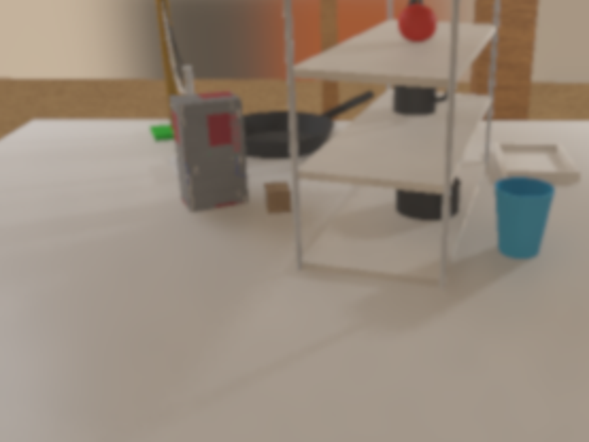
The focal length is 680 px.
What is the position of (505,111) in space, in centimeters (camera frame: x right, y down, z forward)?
(78.6, -41.2, 244.5)

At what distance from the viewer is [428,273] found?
0.886 m

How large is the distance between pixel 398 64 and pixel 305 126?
27.54 inches

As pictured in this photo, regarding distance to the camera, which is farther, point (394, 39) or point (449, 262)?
point (394, 39)

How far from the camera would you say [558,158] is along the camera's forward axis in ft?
4.345

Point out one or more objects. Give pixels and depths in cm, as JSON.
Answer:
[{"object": "box", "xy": [209, 149], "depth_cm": 111.4}, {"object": "cup", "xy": [522, 215], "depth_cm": 89.5}, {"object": "pan", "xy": [279, 130], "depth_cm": 155.5}, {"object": "tray", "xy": [536, 160], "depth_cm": 131.6}]

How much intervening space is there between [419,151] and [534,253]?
22.0 centimetres

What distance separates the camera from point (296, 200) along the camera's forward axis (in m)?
0.897

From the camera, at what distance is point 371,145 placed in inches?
38.39

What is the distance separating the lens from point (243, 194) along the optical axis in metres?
1.163

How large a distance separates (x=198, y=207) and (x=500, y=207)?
494 mm

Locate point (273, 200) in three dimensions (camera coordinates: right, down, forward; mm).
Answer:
(-31, -33, 1115)

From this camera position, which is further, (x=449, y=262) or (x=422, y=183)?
(x=449, y=262)

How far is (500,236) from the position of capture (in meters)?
0.938

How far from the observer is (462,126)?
3.463 ft

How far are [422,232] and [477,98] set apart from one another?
36.2 centimetres

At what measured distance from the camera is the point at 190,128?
3.577ft
